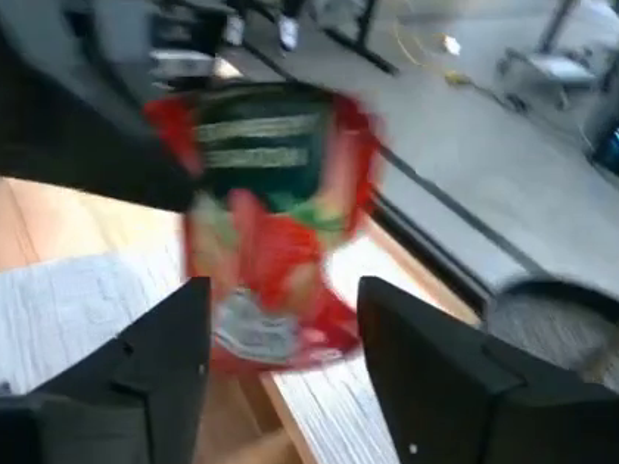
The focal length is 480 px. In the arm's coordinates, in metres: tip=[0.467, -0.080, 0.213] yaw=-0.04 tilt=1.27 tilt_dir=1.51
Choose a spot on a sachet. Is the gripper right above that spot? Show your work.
Sachet: at (274, 227)
Where the gripper would land: (294, 296)
Offset right in the picture ≈ -0.005 m
Offset up in the picture ≈ 0.010 m
Picture right, in the arm's axes = (cos(yaw), sin(yaw)) = (cos(-0.04), sin(-0.04)) = (0.999, -0.040)
Picture up, in the arm's axes = (-sin(yaw), cos(yaw)) = (0.040, 0.999)
Move = offset right × picture right + offset up × picture up = -0.005 × (0.999, -0.040) + 0.010 × (0.040, 0.999) = (-0.005, 0.010) m
New position = tip + move = (0.467, -0.080) + (-0.005, 0.010) = (0.462, -0.070) m
Distance to move = √((-0.005)² + 0.010²) = 0.011 m
Lined up (within 0.02 m)? 0.011 < 0.02, so yes
